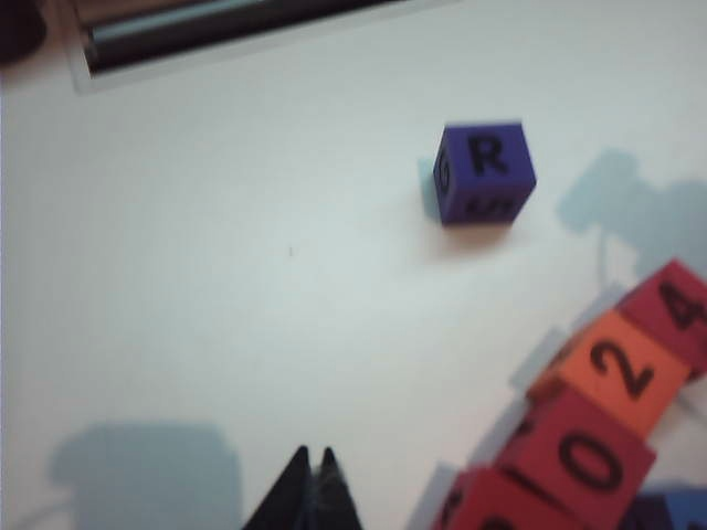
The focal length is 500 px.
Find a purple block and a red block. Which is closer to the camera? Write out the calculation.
Purple block: pixel (484, 176), depth ≈ 30.7 cm
Red block: pixel (570, 449), depth ≈ 23.7 cm
Comparison: 23.7 < 30.7
Answer: red block
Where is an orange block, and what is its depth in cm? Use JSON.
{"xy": [612, 363], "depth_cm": 25.6}
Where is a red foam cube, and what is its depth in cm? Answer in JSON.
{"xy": [484, 499], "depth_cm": 22.6}
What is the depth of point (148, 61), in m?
0.408
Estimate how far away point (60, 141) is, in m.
0.370
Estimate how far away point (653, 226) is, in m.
0.353
